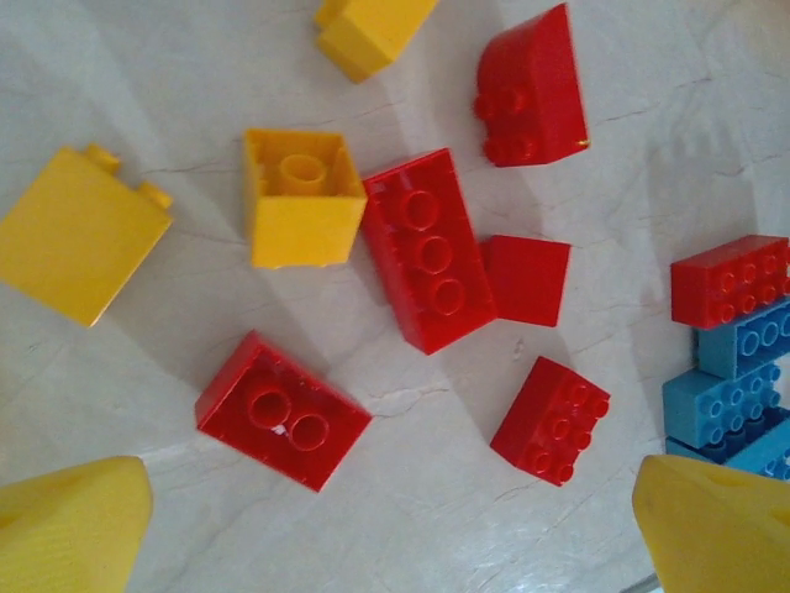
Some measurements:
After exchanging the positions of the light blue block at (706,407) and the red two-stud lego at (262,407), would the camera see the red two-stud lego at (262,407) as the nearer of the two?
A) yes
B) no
B)
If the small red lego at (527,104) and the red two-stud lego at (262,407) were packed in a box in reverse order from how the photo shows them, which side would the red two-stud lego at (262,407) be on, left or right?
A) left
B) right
B)
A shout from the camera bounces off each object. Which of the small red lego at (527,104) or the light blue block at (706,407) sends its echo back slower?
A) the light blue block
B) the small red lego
A)
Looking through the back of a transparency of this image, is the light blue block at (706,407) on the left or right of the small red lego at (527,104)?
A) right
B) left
B)
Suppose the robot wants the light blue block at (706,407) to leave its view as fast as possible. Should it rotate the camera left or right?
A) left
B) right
A)
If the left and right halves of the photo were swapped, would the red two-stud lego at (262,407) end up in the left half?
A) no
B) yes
A)
